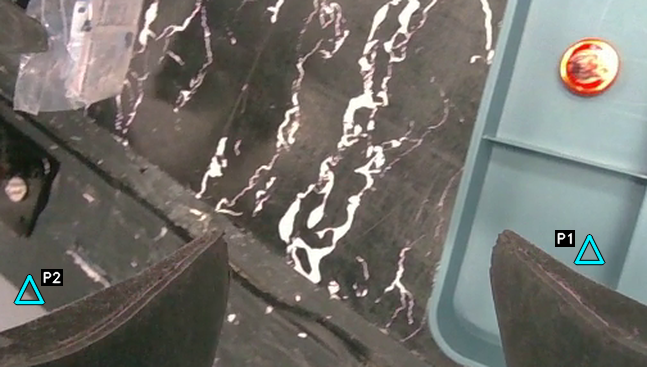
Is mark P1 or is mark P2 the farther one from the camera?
Mark P2 is further.
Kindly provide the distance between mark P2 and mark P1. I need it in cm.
Just about 41 cm.
